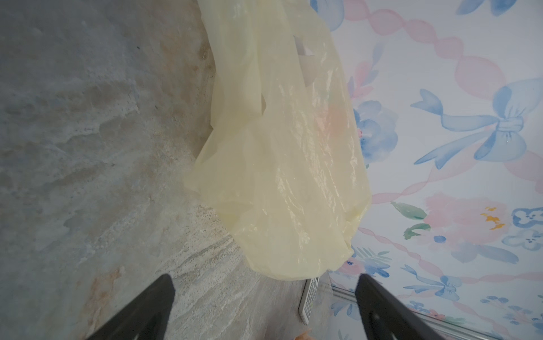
Work out how far the spot at pixel (274, 175) is from the camera's viewpoint. No need to be exact. Write numbers in words.
Nineteen centimetres.
What's the z-distance of the spot at pixel (452, 301) from the camera? No need to be exact. Write numbers in words.
Sixty-five centimetres.
What depth would a depth sensor at the camera report for the spot at pixel (56, 73)? No need to be exact. Write numbers in words.
Thirteen centimetres.
Tell me the distance from the camera to the spot at pixel (73, 136). No need to be exact. Write numbers in words.
Thirteen centimetres.
between the spot at pixel (57, 238) and the spot at pixel (186, 222) which is further from camera
The spot at pixel (186, 222).
How far into the scene is the spot at pixel (226, 253), counting from the camera? No need to be exact. Write numbers in words.
Twenty-seven centimetres.
What's the distance between the spot at pixel (186, 222) and the spot at pixel (274, 175)? No need to be exact. Write numbers in words.
Eleven centimetres.
